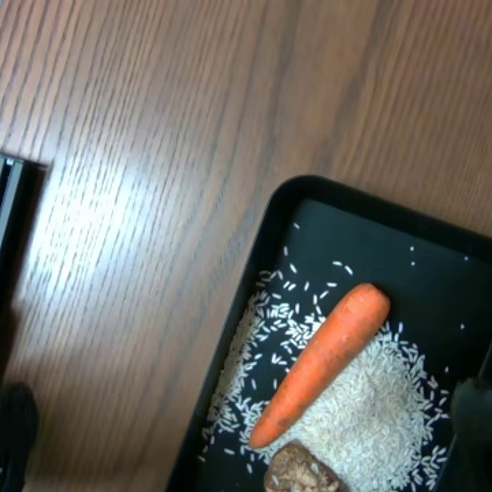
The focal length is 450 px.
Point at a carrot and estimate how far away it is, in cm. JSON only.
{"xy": [346, 332], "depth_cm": 28.0}
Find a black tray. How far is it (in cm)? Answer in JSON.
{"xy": [458, 279], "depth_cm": 29.8}
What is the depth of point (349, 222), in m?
0.30
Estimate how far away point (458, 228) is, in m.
0.26
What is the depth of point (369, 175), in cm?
30.3
